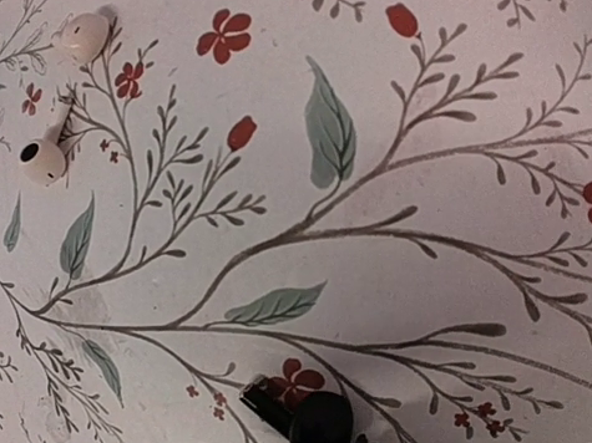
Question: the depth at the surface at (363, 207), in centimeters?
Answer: 9.6 cm

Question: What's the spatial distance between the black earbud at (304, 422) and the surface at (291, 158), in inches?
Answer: 2.5 in

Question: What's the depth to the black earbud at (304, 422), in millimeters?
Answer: 95 mm

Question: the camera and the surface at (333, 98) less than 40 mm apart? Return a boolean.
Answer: False

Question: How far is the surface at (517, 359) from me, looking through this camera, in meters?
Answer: 0.083 m

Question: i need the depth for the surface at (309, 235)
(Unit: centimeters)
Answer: 10.1 cm

